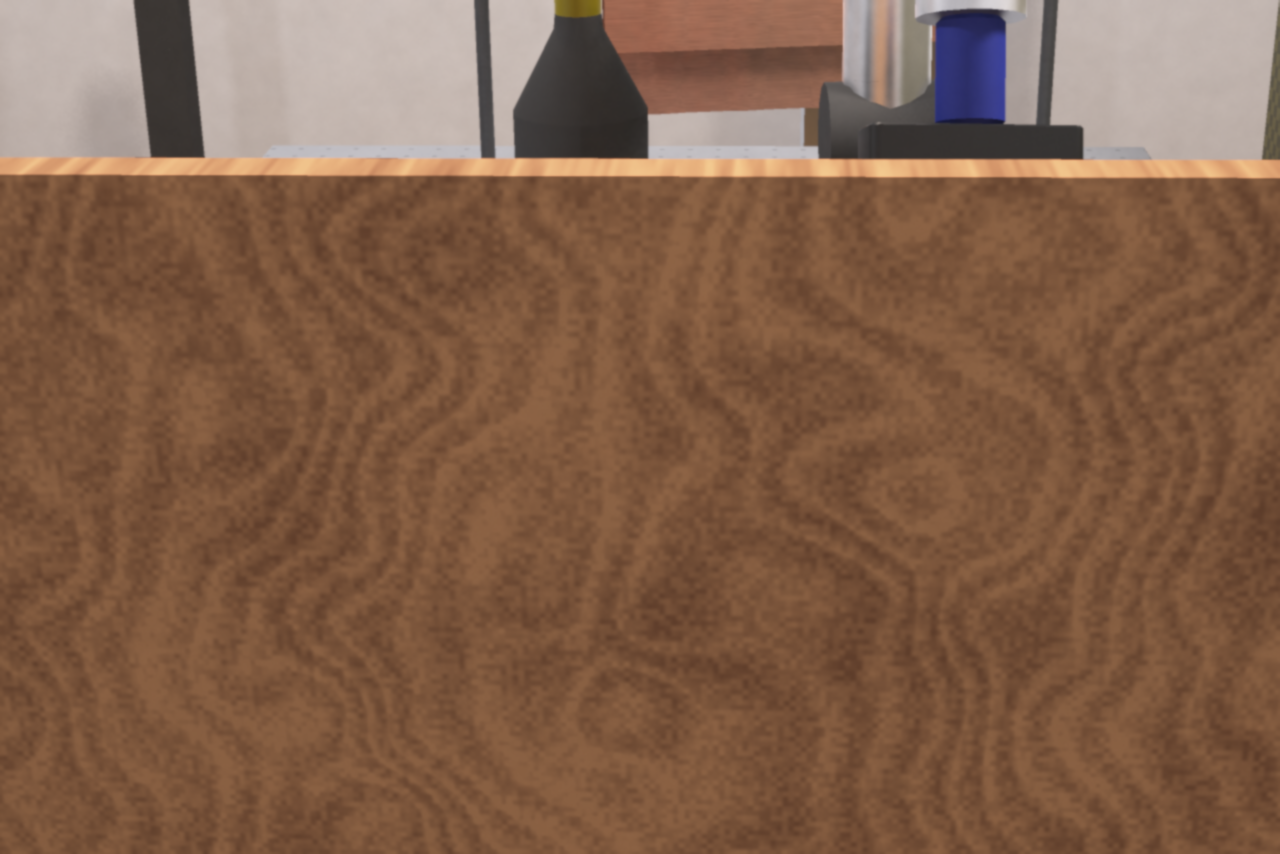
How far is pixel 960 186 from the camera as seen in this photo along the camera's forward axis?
23.56 inches

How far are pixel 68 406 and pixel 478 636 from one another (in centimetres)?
15.3

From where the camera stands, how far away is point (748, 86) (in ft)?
5.75

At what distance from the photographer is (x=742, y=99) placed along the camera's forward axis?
175.6 centimetres

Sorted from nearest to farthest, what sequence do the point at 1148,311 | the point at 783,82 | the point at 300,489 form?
the point at 1148,311
the point at 300,489
the point at 783,82

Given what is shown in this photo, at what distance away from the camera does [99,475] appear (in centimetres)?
65.3

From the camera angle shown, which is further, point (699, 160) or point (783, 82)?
point (783, 82)

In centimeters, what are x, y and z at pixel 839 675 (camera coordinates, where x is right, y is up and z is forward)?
(6.6, -8.3, 66.5)

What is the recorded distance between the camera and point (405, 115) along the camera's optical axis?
4.29 m

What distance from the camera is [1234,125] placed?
14.485ft

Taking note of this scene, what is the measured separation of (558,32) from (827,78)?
53.2cm

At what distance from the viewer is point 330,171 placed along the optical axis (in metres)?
0.61

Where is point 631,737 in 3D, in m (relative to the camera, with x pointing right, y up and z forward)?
(-0.003, -0.105, 0.679)

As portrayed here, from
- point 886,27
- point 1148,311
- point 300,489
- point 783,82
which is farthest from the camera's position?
point 783,82

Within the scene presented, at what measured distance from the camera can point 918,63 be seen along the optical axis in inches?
56.19

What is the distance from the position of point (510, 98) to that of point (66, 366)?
146.46 inches

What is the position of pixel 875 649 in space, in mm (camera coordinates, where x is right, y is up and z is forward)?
(78, -73, 660)

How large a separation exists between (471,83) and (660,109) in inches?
102.11

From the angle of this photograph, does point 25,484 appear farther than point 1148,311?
Yes

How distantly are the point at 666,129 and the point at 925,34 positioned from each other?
2.94m

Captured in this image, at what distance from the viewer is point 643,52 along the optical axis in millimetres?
1730
